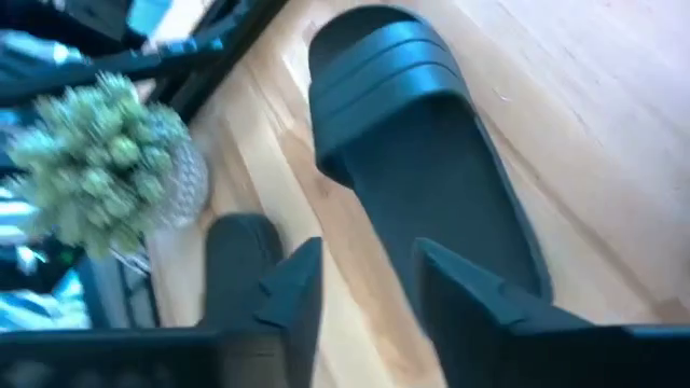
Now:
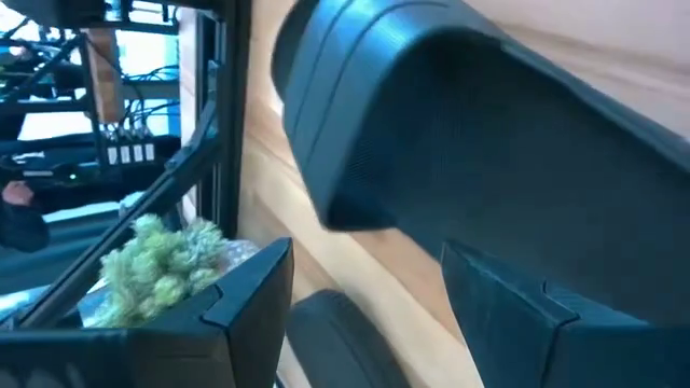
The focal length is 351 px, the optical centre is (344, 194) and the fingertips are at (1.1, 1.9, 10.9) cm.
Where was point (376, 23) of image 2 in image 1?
[420, 66]
